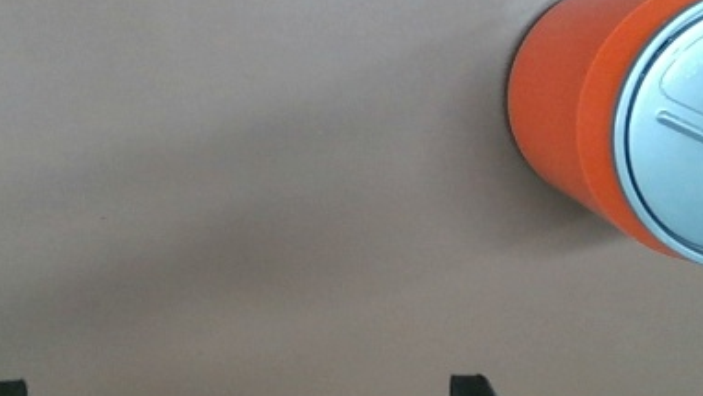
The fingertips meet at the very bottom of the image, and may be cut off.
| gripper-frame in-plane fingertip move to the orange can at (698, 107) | right: 24.3 centimetres, up: 4.4 centimetres |
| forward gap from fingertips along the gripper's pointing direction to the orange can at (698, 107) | 23.6 centimetres |
